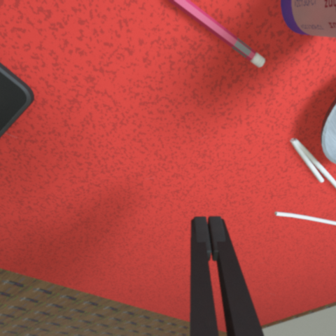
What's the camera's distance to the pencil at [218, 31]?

Maybe 13.1 centimeters.

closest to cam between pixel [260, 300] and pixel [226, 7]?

Pixel [226, 7] is the nearer one.

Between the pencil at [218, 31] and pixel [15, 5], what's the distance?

Around 13.2 centimeters, point to point.

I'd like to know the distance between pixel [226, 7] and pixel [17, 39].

roughly 14.5 centimeters

